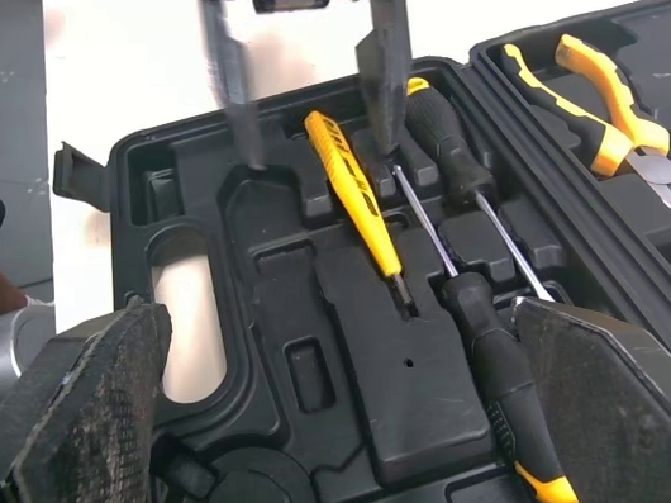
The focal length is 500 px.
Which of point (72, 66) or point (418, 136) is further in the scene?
point (72, 66)

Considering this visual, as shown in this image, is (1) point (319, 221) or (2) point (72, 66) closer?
(1) point (319, 221)

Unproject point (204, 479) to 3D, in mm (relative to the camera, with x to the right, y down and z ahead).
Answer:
(-44, 77, 162)

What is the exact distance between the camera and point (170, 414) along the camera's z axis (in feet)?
0.54

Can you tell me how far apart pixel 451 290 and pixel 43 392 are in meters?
0.16

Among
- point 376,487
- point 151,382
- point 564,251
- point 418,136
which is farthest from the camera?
point 418,136

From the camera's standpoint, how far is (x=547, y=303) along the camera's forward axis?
93 millimetres

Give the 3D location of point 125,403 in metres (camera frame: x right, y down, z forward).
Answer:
(-0.031, 0.023, 0.071)

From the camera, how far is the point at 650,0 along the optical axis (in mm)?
285

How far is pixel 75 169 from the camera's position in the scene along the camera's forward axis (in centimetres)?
21.9

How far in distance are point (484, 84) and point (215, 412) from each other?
0.20m

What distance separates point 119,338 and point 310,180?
0.17 metres

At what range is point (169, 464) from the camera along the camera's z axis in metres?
0.16

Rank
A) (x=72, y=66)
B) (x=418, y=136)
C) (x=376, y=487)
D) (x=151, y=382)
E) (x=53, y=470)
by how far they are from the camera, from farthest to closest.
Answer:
1. (x=72, y=66)
2. (x=418, y=136)
3. (x=376, y=487)
4. (x=151, y=382)
5. (x=53, y=470)

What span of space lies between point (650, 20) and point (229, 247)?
10.03 inches

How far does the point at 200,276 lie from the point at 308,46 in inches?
7.60

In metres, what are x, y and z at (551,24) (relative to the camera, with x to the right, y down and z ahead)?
(0.117, -0.123, 0.279)

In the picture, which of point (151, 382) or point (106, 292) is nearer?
point (151, 382)

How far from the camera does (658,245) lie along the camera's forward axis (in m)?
0.20

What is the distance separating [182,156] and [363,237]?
107 mm

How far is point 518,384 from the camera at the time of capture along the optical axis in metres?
0.17

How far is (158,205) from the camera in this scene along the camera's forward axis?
0.24m

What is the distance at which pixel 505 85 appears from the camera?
0.823ft
